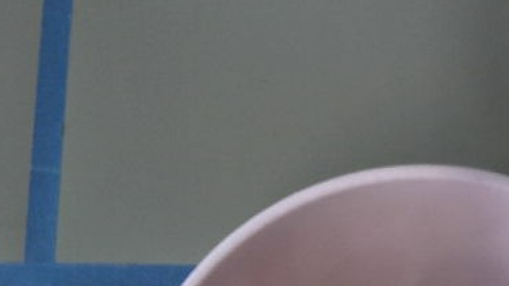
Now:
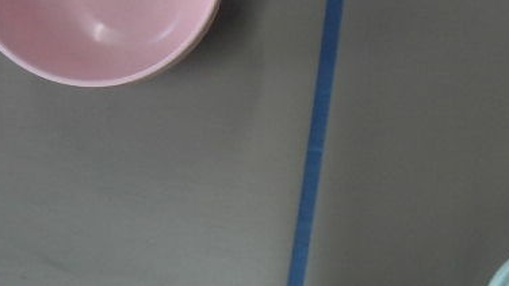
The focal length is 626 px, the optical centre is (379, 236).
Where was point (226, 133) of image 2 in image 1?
out of view
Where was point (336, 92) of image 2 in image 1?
out of view
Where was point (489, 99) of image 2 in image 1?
out of view
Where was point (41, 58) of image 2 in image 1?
out of view
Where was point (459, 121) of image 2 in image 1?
out of view
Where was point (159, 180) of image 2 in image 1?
out of view
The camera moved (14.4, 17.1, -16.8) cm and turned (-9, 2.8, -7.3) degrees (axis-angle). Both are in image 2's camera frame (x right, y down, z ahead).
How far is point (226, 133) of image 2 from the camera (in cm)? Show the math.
Same point in image 1: out of view, so can't triangulate
Depth ≈ 37.4 cm
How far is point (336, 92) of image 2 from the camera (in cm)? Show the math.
Same point in image 1: out of view, so can't triangulate
Depth ≈ 37.4 cm
